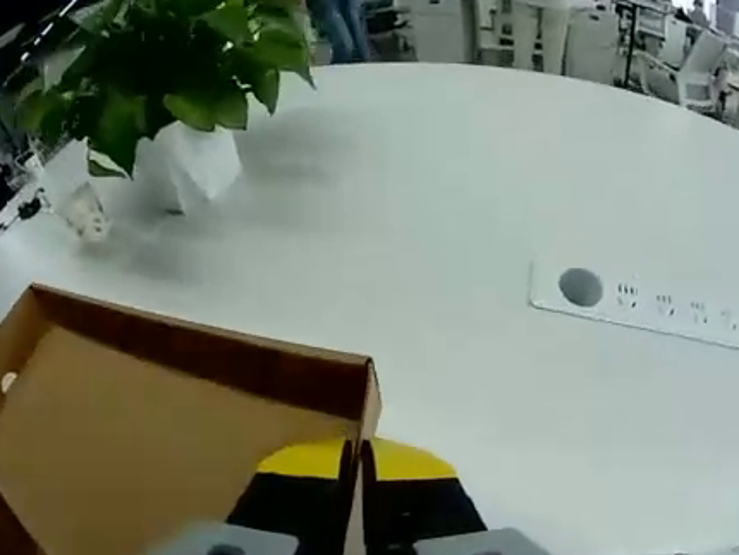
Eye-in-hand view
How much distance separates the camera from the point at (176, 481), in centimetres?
I'd say 14.6 centimetres.
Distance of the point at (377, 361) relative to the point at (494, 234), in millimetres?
My estimate is 164 millimetres.
